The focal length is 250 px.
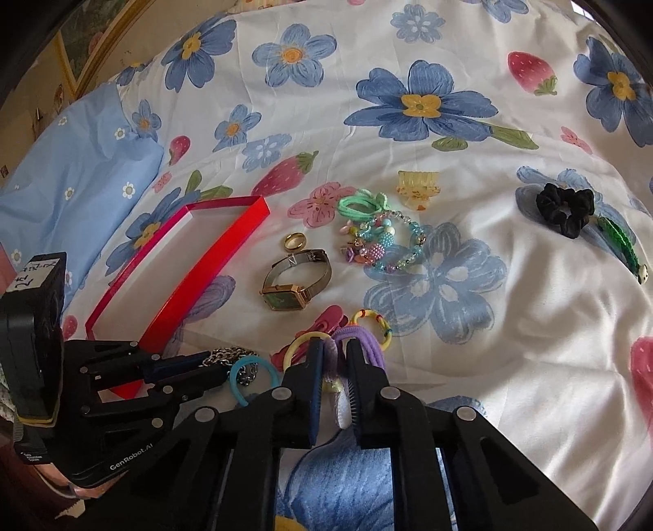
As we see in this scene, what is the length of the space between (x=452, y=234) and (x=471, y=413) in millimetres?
161

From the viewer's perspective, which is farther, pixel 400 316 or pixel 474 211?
pixel 474 211

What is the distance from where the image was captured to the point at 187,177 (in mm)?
508

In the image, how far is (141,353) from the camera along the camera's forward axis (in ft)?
0.48

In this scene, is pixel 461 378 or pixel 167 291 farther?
pixel 167 291

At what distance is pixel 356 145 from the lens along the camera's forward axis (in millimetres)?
339

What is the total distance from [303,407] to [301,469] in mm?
49

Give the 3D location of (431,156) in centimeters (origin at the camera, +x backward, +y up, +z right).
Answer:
(-27.0, 15.5, 12.5)

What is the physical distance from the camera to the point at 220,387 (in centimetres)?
16.2

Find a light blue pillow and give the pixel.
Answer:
(78, 184)

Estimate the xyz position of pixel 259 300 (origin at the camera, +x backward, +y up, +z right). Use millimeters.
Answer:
(-213, -18, -63)

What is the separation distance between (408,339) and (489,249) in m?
0.10

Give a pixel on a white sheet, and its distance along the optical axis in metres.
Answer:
(469,368), 0.125 metres

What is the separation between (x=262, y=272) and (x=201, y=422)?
0.18m

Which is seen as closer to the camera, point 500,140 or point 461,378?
point 461,378

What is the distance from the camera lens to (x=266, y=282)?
0.22m

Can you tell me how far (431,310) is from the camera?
160 millimetres

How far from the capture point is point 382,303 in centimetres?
17.4

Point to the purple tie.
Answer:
(369, 347)

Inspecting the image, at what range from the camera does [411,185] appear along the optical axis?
8.50 inches
